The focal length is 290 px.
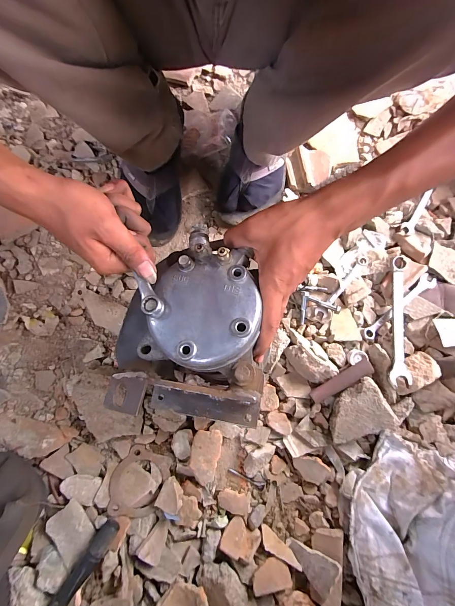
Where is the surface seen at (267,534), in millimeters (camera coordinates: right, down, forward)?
(58, 336, 417)

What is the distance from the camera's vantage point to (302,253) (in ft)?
0.88

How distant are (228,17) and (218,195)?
0.703ft

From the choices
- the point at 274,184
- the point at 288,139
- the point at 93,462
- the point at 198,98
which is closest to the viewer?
the point at 288,139

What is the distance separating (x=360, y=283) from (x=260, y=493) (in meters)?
0.36

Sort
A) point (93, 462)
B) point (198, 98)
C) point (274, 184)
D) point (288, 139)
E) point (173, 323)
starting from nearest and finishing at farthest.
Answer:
point (173, 323) < point (288, 139) < point (93, 462) < point (274, 184) < point (198, 98)

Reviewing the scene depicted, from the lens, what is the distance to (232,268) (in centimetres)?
28.2

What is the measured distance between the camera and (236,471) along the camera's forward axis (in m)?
0.43

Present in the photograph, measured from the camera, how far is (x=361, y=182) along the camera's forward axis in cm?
23.3

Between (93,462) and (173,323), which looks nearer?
(173,323)

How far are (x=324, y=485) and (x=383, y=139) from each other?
24.41 inches

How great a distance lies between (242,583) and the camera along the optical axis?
1.289 ft

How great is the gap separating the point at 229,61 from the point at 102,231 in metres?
0.35

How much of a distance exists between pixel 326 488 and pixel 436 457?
0.531ft

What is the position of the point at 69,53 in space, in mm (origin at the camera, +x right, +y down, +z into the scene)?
(-124, -195, 224)

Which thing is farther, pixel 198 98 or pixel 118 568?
pixel 198 98

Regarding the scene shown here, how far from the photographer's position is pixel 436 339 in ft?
1.48

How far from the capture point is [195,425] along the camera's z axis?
0.43 meters

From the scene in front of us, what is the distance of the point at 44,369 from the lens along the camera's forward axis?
0.46 m

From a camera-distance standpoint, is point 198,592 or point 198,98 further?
point 198,98

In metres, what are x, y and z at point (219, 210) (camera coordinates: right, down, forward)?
(-0.013, -0.155, 0.480)

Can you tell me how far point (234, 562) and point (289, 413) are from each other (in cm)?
21.6

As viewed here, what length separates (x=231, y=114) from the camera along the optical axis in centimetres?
53.4
